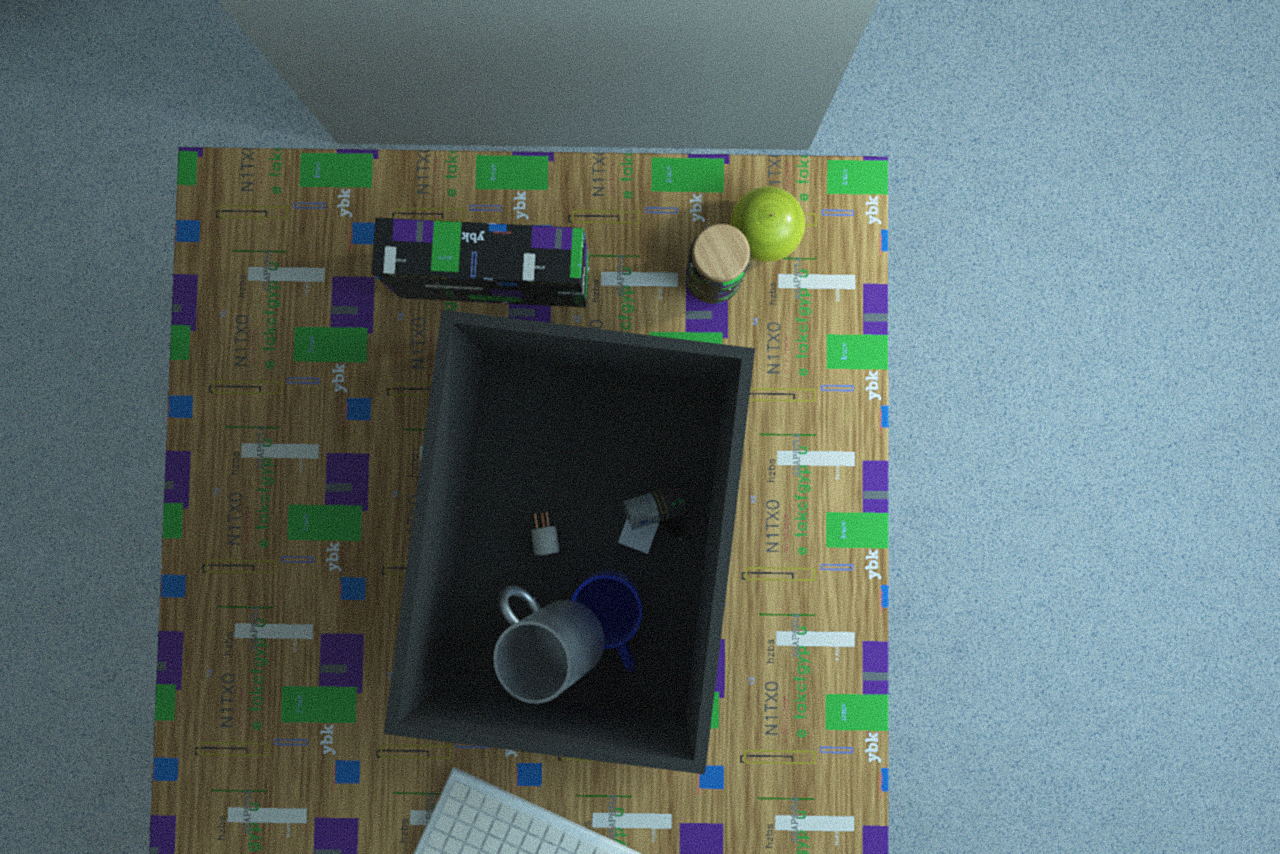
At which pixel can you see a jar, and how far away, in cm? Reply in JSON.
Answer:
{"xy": [717, 263], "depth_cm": 120.8}

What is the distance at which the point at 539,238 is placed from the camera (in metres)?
1.198

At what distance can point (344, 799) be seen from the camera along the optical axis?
1.302 m

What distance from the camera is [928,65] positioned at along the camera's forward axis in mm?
2099

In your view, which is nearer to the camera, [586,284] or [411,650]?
[411,650]

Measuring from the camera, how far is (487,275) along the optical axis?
3.923 ft

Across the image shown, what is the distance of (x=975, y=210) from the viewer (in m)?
2.081

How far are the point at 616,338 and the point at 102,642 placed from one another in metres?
1.366

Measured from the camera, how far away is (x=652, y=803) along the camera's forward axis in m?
1.301

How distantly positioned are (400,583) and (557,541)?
185 mm

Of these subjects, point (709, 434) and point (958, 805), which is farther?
point (958, 805)

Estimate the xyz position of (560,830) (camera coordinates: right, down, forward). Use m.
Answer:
(-0.087, 0.440, 1.283)

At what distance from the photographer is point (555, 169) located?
1351mm

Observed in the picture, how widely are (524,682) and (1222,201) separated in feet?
5.275

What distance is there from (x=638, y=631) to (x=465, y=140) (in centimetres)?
109.0

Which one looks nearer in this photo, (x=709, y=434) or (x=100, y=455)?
(x=709, y=434)

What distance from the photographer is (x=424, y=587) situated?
3.756ft

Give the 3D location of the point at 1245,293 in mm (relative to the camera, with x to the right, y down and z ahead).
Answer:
(1066, -235, 2071)
